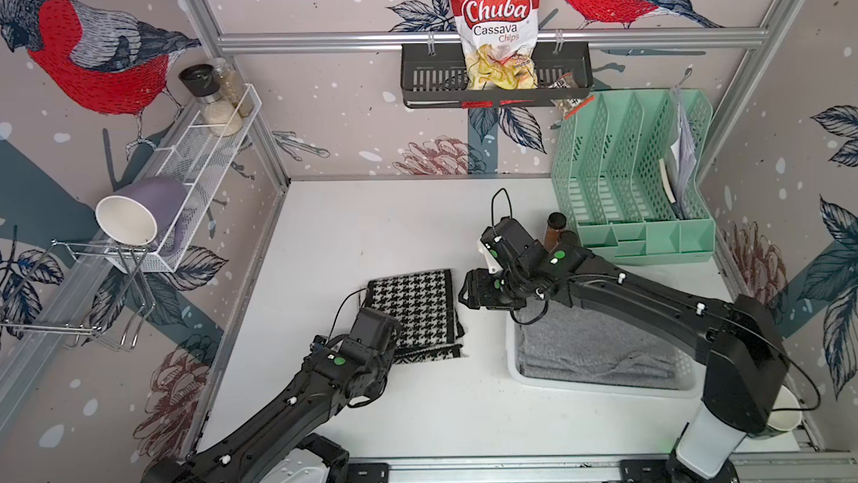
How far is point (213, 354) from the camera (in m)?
0.956
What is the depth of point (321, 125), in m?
1.169
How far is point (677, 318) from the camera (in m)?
0.491
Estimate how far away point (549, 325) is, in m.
0.846
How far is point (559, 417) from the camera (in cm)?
82.5
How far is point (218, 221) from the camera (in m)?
0.989
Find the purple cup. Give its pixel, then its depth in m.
(138, 214), 0.619 m
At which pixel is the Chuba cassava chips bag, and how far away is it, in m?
(499, 48), 0.866 m
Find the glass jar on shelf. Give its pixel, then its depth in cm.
(231, 83), 86.2 cm
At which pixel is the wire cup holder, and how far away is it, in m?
(99, 292), 0.680 m
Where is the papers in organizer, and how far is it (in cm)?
(677, 169), 94.0 cm
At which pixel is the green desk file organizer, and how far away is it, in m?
(624, 163), 1.127 m
